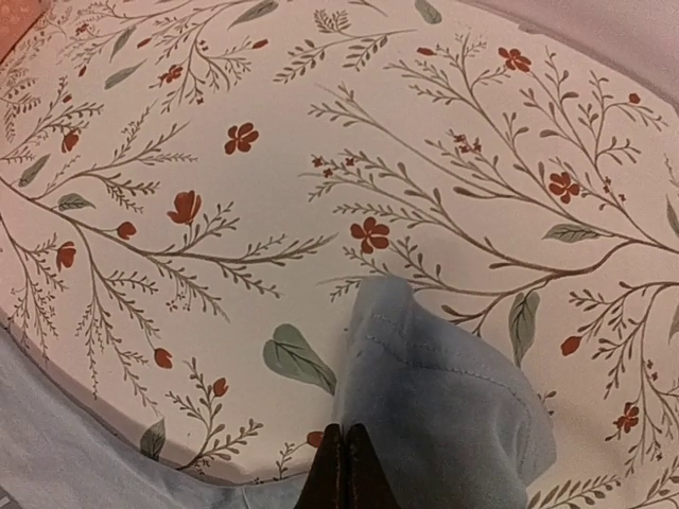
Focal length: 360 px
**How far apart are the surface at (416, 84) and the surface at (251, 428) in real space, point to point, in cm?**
They're about 16.4 cm apart.

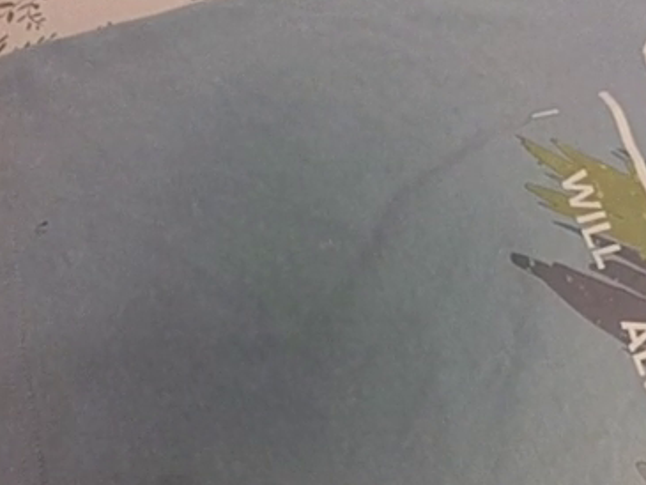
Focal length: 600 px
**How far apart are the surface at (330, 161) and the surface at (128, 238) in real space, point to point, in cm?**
They're about 8.2 cm apart.

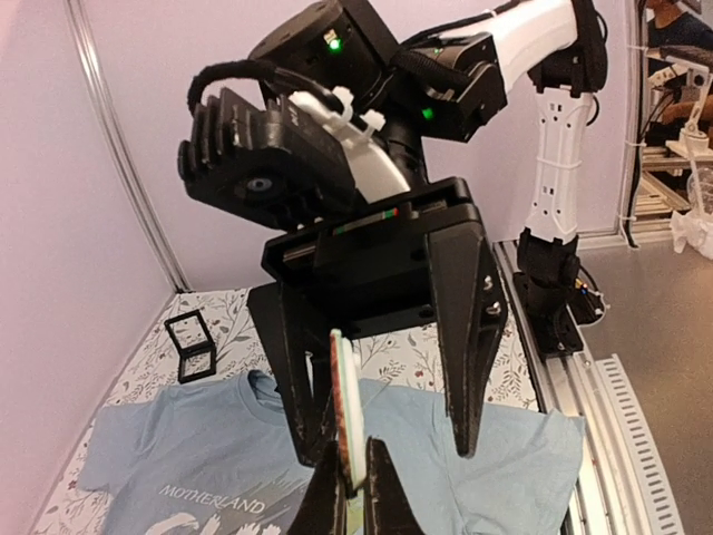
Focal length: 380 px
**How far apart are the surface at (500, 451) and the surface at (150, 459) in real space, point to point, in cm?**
They're about 47.3 cm apart.

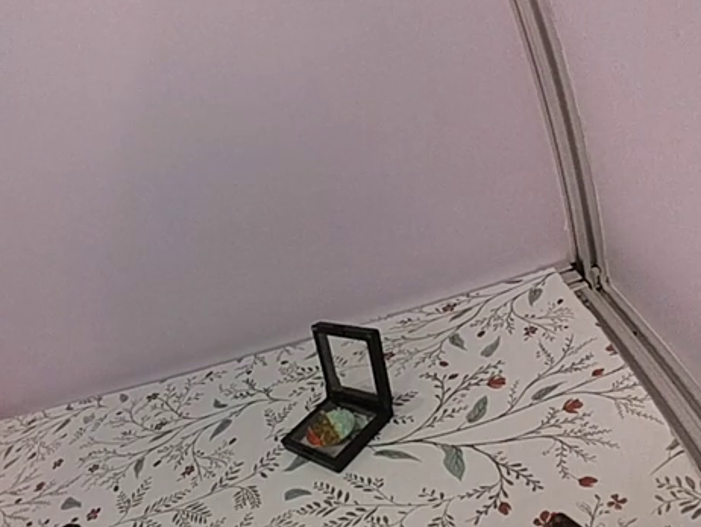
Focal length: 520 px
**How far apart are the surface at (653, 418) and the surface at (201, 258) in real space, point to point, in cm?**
They're about 48.9 cm apart.

